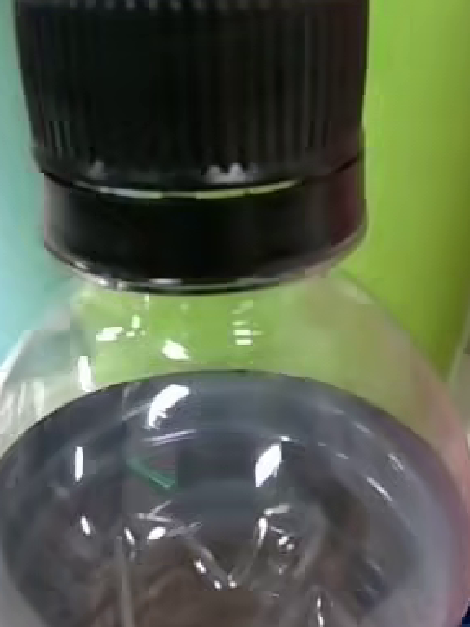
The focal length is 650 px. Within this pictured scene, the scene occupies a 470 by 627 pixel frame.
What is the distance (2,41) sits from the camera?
247 millimetres

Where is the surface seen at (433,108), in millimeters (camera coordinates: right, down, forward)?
(47, -49, 161)

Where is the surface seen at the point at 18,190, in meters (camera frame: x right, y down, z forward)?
(-0.092, -0.052, 0.279)

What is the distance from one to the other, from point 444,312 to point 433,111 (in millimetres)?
65

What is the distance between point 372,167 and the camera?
164 millimetres

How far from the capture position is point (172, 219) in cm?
6.7

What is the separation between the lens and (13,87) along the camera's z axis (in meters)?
0.257

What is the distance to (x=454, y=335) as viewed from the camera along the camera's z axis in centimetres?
21.4

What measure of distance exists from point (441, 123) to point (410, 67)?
1.7 centimetres

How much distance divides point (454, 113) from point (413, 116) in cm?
1.2

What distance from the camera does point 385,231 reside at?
6.90 inches

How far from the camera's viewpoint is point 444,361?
0.217m

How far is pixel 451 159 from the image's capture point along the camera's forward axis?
17.0cm
